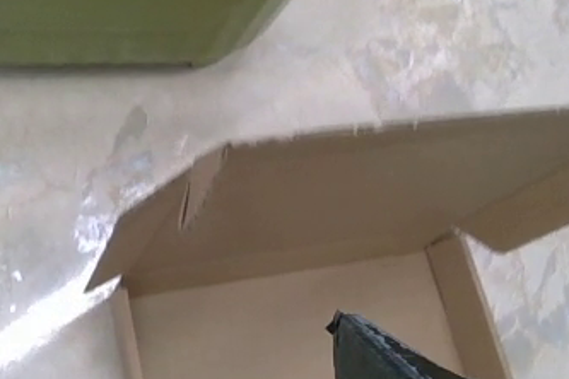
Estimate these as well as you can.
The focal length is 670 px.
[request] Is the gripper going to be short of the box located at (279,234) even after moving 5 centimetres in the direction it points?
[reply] Yes.
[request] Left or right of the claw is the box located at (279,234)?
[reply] Right.
